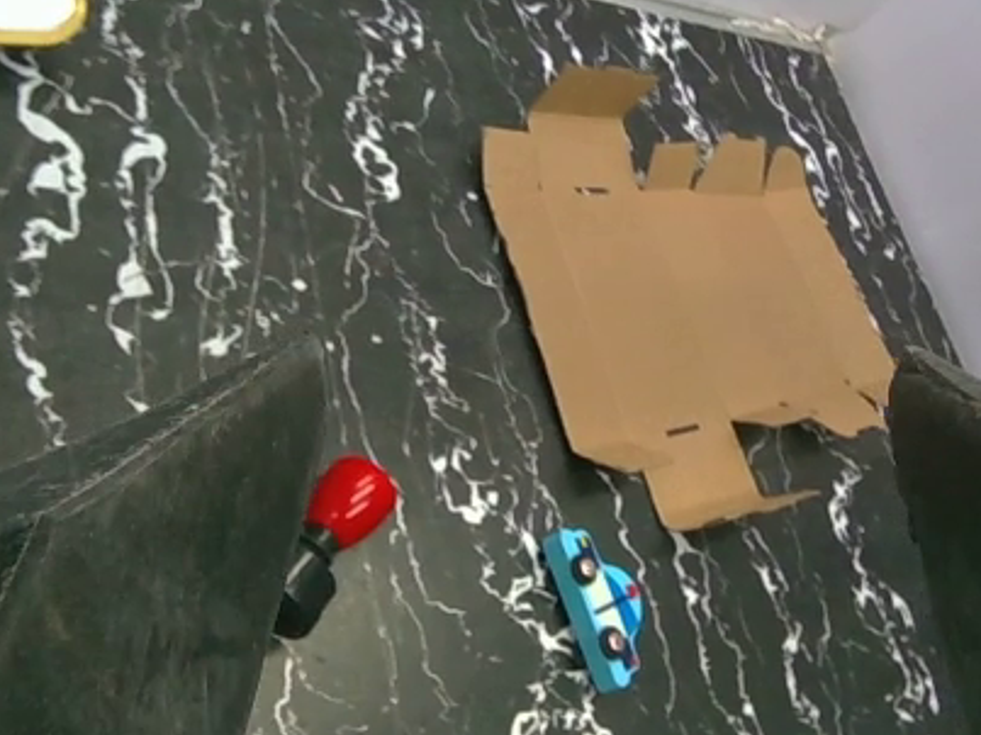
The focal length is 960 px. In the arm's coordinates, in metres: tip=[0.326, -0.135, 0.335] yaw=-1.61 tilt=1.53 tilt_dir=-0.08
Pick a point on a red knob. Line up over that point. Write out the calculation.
Red knob: pixel (356, 495)
Where the gripper would land: (91, 704)
Error right in the image: about 0.075 m
Error up in the image: about 0.091 m
Image right, in the arm's axes = (cos(yaw), sin(yaw)) = (cos(-1.61), sin(-1.61)) = (-0.039, -0.999)
Image up, in the arm's axes = (-sin(yaw), cos(yaw)) = (0.999, -0.039)
Move = error right * image right + error up * image up = 0.075 * (-0.039, -0.999) + 0.091 * (0.999, -0.039) = (0.088, -0.078) m
New position = tip + move = (0.326, -0.135) + (0.088, -0.078) = (0.414, -0.213) m
Distance to move = sqrt(0.088^2 + (-0.078)^2) = 0.118 m
Lined up before the move (within 0.02 m)? 0.118 >= 0.02, so no
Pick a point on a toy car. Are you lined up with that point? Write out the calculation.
Toy car: pixel (600, 595)
Where the gripper would land: (91, 704)
Error right in the image: about 0.217 m
Error up in the image: about 0.077 m
Image right, in the arm's axes = (cos(yaw), sin(yaw)) = (cos(-1.61), sin(-1.61)) = (-0.039, -0.999)
Image up, in the arm's axes = (-sin(yaw), cos(yaw)) = (0.999, -0.039)
Move = error right * image right + error up * image up = 0.217 * (-0.039, -0.999) + 0.077 * (0.999, -0.039) = (0.068, -0.220) m
New position = tip + move = (0.326, -0.135) + (0.068, -0.220) = (0.394, -0.355) m
Distance to move = sqrt(0.068^2 + (-0.220)^2) = 0.230 m
Lined up (within 0.02 m)? 0.230 >= 0.02, so no
